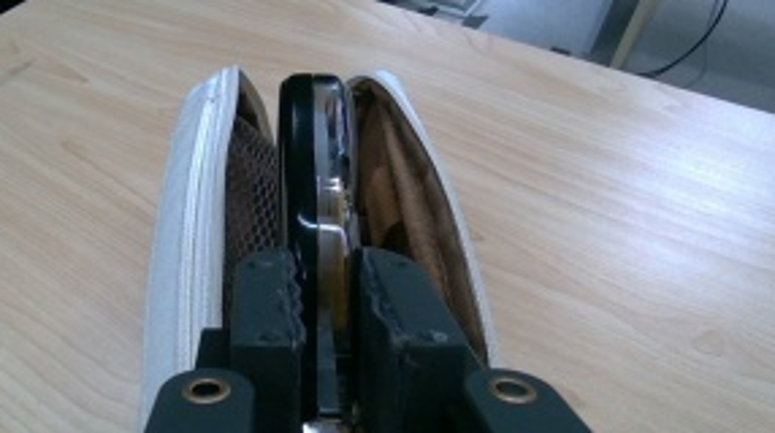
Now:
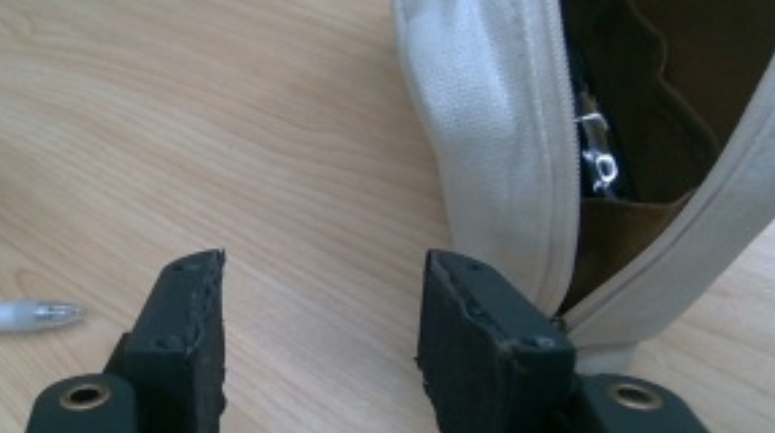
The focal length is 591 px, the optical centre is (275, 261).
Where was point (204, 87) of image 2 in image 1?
[19, 306]
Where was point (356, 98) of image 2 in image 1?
hidden
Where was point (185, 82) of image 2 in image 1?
[0, 296]
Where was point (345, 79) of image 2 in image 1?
hidden
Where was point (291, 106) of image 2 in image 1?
[106, 342]
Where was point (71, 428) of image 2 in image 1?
on the gripper
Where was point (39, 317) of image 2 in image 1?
out of view
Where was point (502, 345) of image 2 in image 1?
on the gripper
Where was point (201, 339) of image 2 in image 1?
on the gripper
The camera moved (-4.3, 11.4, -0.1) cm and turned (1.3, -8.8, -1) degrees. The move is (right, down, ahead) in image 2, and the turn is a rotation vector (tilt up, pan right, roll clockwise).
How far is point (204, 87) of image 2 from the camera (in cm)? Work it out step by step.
Same point in image 1: (19, 306)
Lens distortion: small
With the camera's turn undone = (19, 306) rotated by (-1.3, 8.8, 1) degrees = (120, 313)
Shift in y = 313 - 87 = 226 px
Pixels from centre = 313 - 261 = 52 px
Depth = (focal length × move down - pixels from centre × move ahead) / shift = (591 × 11.4 - 52 × (-0.1)) / 226 = (6737.4 - (-5.2)) / 226 = 6742.6 / 226 = 29.8 cm
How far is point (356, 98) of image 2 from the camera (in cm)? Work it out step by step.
Same point in image 1: hidden, so can't triangulate
Estimated depth ≈ 27.1 cm
